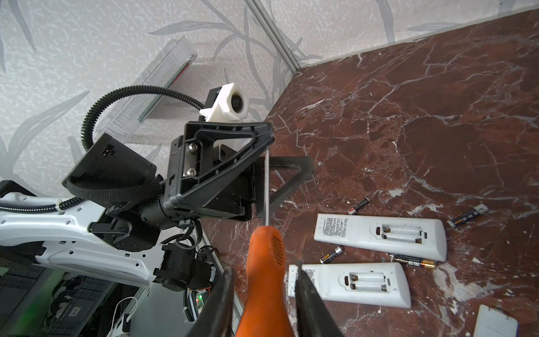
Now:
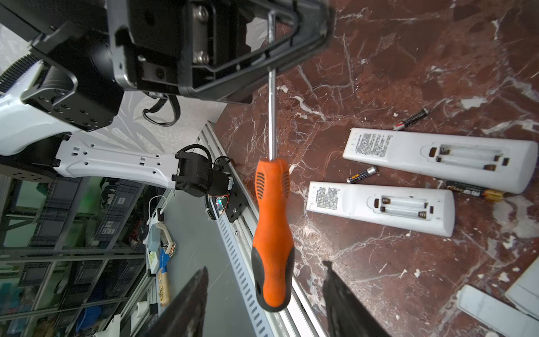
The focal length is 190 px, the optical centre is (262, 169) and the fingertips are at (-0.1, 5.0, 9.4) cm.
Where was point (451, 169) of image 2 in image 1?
[394, 244]
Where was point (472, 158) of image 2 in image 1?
[406, 234]
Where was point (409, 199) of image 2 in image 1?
[371, 274]
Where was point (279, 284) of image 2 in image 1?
out of view
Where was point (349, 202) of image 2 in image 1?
[324, 282]
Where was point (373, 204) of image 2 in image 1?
[344, 282]
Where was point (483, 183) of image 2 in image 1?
[418, 254]
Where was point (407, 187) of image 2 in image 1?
[367, 263]
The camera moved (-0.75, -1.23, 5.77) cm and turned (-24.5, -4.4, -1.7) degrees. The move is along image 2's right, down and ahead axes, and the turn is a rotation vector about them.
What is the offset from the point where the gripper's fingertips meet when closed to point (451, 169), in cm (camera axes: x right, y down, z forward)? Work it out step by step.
In image 1: (394, 244)
Lens distortion: small
Corrected for the turn = (394, 244) rotated by (24.5, 4.4, 1.7) degrees = (405, 165)
Disparity in x = 405 - 451 = -46 px
Pixels from centre = 405 - 262 = 143 px
Depth = (focal length * move right - pixels from centre * move ahead) / disparity = (190 * (-0.75) - 143 * 5.77) / (-46) = (-142.5 - 825.11) / (-46) = -967.61 / (-46) = 21.0 cm
Right of the camera = (x - centre x) * depth / focal length = (451 - 262) * 21.0 / 190 = 20.9 cm
Down from the camera = (y - centre y) * depth / focal length = (169 - 169) * 21.0 / 190 = 0.0 cm
Offset = (right, down, depth) - fingertips = (20.9, 0.0, 21.0) - (-0.1, 5.0, 9.4) = (21.0, -5.0, 11.6) cm
Is that point where the fingertips would close? no
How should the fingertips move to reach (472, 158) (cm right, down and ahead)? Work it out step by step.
In image 1: (406, 234)
Lens distortion: small
Corrected for the turn = (406, 234) rotated by (24.5, 4.4, 1.7) degrees = (420, 156)
Disparity in x = 420 - 472 = -52 px
Pixels from centre = 420 - 262 = 158 px
Depth = (focal length * move right - pixels from centre * move ahead) / disparity = (190 * (-0.75) - 158 * 5.77) / (-52) = (-142.5 - 911.66) / (-52) = -1054.16 / (-52) = 20.3 cm
Right of the camera = (x - centre x) * depth / focal length = (472 - 262) * 20.3 / 190 = 22.4 cm
Down from the camera = (y - centre y) * depth / focal length = (158 - 169) * 20.3 / 190 = -1.2 cm
Offset = (right, down, depth) - fingertips = (22.4, -1.2, 20.3) - (-0.1, 5.0, 9.4) = (22.5, -6.2, 10.9) cm
Is that point where the fingertips would close? no
